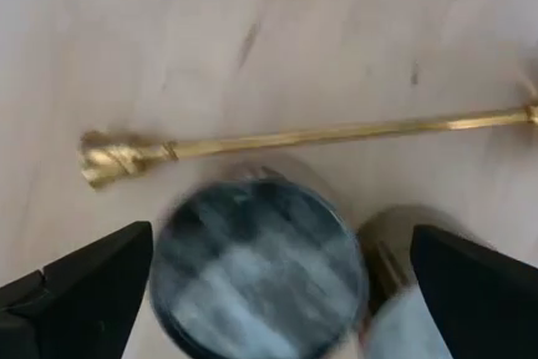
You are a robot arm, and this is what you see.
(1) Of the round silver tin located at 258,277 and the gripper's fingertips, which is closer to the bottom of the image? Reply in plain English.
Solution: The round silver tin located at 258,277 is closer to the bottom edge than the gripper's fingertips.
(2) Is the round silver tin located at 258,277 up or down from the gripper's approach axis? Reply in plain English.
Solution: To aim directly at the round silver tin located at 258,277, the end effector must shift, in its own frame, down.
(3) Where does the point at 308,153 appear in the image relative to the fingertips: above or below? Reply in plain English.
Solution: In the image, the point at 308,153 is above the fingertips.
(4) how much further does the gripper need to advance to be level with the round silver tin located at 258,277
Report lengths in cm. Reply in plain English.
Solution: The forward distance from the fingertips along the tool axis to the round silver tin located at 258,277 is 2.7 cm.
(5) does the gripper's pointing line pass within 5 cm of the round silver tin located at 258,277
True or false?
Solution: true
